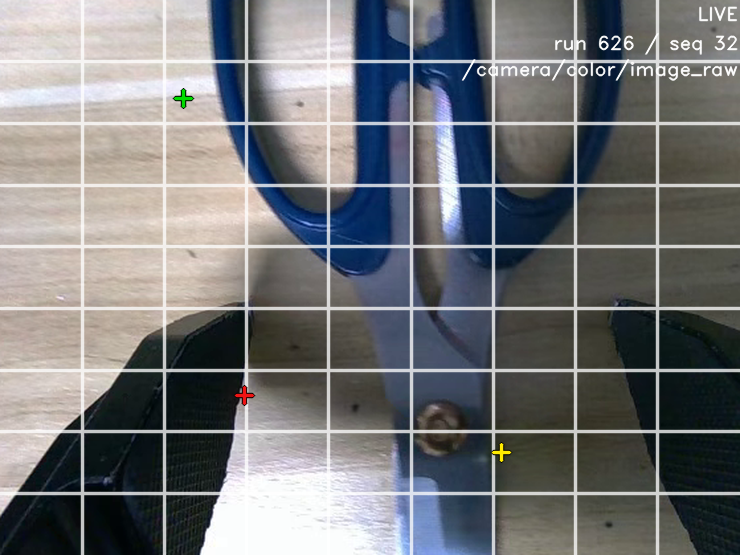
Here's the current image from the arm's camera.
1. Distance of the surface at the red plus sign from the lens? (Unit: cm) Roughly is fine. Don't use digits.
eleven centimetres
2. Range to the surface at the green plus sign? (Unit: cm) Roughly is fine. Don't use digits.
twelve centimetres
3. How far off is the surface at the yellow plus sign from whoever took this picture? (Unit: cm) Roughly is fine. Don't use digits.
ten centimetres
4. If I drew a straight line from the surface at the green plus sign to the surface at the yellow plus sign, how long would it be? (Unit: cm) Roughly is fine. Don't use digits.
ten centimetres
